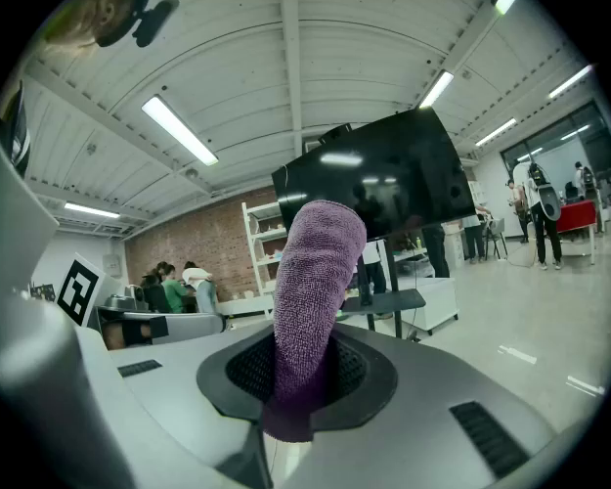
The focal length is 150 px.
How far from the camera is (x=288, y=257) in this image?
0.310ft

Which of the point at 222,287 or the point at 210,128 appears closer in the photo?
the point at 210,128

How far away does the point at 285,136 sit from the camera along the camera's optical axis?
77.41 inches

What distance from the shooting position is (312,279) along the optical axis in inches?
3.38

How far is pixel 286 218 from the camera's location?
1103mm

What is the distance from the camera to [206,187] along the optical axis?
269.9cm

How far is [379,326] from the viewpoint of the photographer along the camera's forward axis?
1452 millimetres

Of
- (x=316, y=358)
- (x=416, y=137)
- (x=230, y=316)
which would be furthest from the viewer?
(x=230, y=316)

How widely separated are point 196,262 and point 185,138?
2.521m

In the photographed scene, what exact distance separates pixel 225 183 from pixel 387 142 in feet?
10.503

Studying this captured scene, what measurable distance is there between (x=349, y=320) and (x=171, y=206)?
446.7 centimetres

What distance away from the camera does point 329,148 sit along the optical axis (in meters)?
0.873

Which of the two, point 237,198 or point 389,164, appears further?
point 237,198

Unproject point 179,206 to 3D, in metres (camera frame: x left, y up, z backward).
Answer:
(3.048, 0.922, -2.876)

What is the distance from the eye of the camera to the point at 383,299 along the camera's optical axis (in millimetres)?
797

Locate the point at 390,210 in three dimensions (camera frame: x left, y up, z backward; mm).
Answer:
(-482, 192, -766)

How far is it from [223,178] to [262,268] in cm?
204.6

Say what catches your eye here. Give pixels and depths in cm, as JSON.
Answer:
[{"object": "distance", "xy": [180, 286], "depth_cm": 187.7}, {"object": "purple cloth", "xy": [311, 299], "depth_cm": 8.0}]
